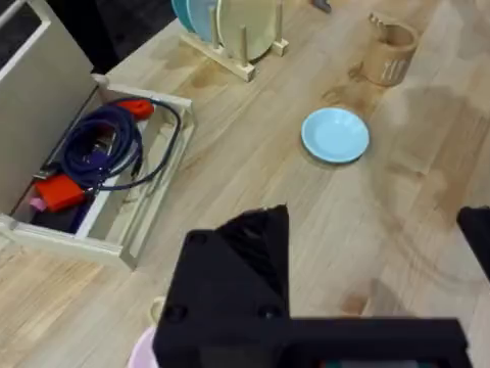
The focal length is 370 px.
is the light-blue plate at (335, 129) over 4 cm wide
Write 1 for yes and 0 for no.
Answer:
1
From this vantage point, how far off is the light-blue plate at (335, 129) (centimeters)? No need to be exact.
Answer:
about 45 cm
